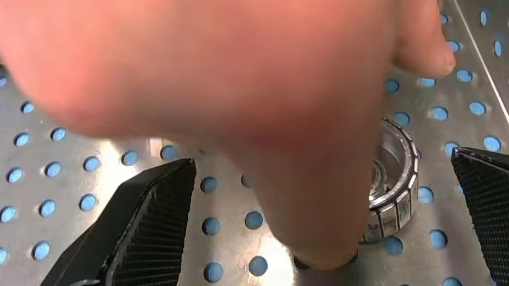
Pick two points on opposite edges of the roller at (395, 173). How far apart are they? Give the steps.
Real span ≈ 3.5 cm
Opposite edges: (384, 238), (403, 129)
Span in the image = √((403 − 384)² + (238 − 129)²) = 111 px
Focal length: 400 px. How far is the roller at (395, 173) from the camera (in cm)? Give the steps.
Depth = focal length × real span / span in the image = 400 × 3.5 / 111 = 12.6 cm
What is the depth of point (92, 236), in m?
0.066
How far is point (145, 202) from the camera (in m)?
0.074
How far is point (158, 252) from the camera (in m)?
0.076
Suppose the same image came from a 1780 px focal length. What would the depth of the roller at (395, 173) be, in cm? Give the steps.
Depth = focal length × real span / span in the image = 1780 × 3.5 / 111 = 56.1 cm
